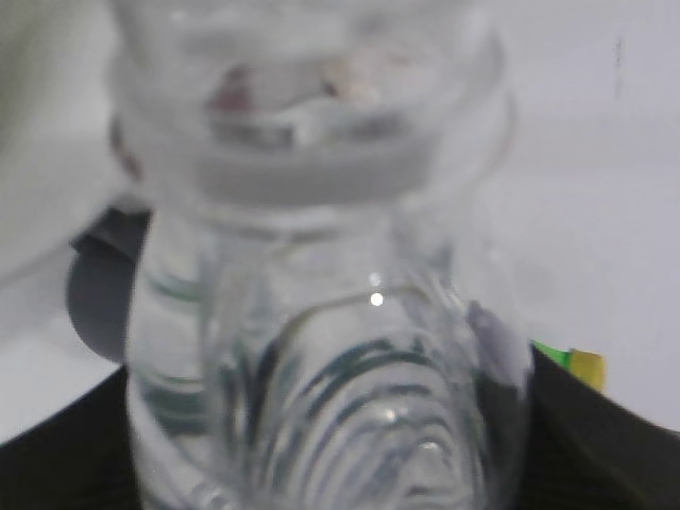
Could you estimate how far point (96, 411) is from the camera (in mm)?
77

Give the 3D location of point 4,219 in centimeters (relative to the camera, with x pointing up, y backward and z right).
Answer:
(0.6, -20.6, -13.2)

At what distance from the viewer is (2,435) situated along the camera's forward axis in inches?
7.90

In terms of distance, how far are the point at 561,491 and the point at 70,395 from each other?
0.212m

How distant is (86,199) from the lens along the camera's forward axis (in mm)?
234

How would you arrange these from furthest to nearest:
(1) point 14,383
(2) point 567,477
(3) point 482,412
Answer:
(1) point 14,383, (3) point 482,412, (2) point 567,477

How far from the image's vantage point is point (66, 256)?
22.5 cm

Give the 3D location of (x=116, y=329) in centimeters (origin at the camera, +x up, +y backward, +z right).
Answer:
(-4.3, -24.0, -10.3)

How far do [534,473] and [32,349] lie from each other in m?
0.203

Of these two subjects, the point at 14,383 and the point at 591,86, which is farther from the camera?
the point at 591,86

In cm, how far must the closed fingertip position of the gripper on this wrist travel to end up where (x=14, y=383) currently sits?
15.5

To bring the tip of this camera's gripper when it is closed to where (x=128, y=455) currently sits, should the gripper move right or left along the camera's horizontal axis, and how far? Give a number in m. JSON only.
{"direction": "left", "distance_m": 0.028}

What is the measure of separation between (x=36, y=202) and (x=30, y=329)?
0.052 m

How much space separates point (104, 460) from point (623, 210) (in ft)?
1.319

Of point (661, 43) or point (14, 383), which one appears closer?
point (14, 383)

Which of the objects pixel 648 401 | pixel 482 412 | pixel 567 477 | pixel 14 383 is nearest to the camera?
pixel 567 477

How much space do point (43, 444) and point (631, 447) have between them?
0.076 m

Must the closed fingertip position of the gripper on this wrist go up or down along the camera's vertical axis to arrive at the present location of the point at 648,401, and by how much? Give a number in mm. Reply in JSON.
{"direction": "down", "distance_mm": 87}

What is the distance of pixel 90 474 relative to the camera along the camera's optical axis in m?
0.062

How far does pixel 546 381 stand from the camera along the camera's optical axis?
84mm

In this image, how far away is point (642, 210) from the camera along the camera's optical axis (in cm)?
38.2

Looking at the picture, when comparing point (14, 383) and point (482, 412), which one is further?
point (14, 383)

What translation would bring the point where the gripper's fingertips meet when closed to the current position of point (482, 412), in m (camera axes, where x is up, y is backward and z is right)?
(-0.009, 0.020, 0.028)

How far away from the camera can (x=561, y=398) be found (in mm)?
80

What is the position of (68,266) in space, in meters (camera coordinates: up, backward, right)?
(-0.013, -0.225, -0.117)

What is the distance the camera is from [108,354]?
23.6 cm
